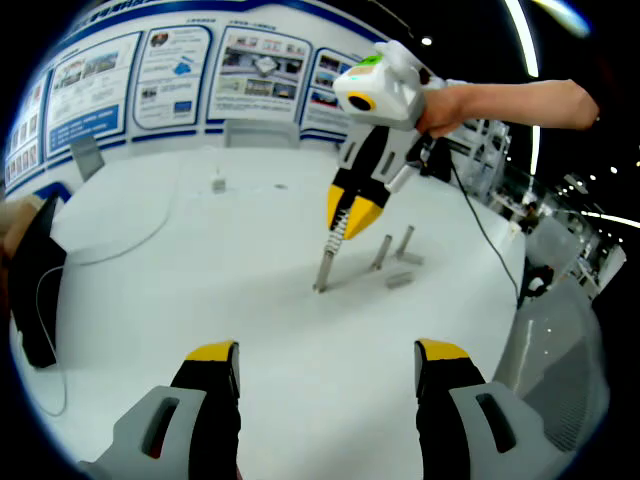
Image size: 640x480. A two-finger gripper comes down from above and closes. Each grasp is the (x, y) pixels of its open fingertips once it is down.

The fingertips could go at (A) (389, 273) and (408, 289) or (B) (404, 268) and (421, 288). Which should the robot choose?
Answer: A

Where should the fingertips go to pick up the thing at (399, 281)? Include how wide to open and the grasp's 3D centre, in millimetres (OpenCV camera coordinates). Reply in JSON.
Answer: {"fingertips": [[392, 273], [406, 288]], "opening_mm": 34, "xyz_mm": [115, 55, 305]}

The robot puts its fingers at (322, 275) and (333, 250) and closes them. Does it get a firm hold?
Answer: Yes

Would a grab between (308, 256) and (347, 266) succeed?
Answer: Yes

